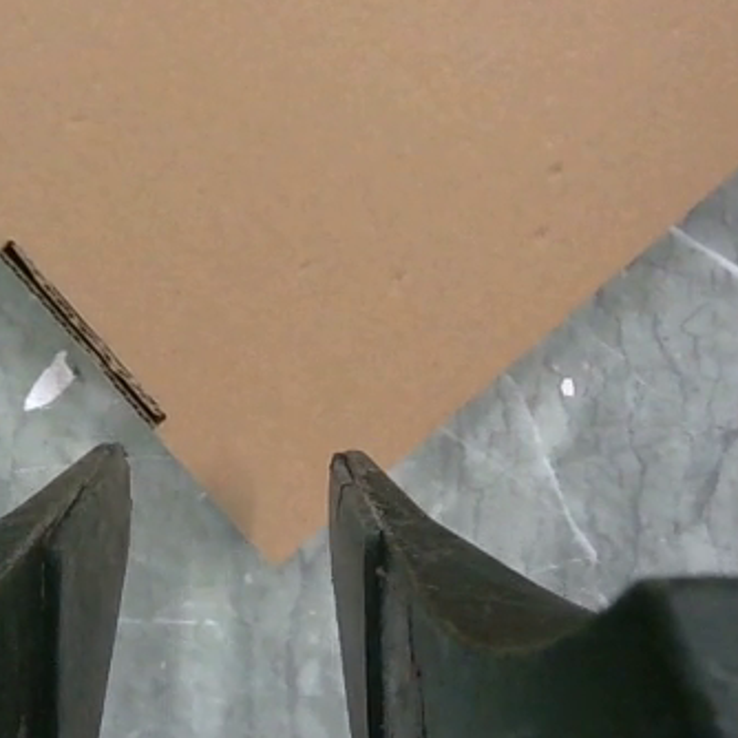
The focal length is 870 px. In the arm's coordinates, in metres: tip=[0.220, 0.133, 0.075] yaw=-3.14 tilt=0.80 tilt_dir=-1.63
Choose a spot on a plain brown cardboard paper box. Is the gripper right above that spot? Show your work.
Plain brown cardboard paper box: at (325, 111)
Going straight down, the gripper lands at: (236, 427)
Offset right in the image: about 0.018 m
Offset up in the image: about 0.066 m
Image right, in the arm's axes = (cos(yaw), sin(yaw)) = (cos(-3.14), sin(-3.14)) = (-1.000, -0.002)
Image up, in the arm's axes = (-sin(yaw), cos(yaw)) = (0.002, -1.000)
Move = offset right * image right + offset up * image up = 0.018 * (-1.000, -0.002) + 0.066 * (0.002, -1.000) = (-0.018, -0.066) m
New position = tip + move = (0.220, 0.133) + (-0.018, -0.066) = (0.202, 0.067) m
Length of the move = sqrt((-0.018)^2 + (-0.066)^2) = 0.068 m
Lined up (within 0.02 m)? 0.068 >= 0.02, so no
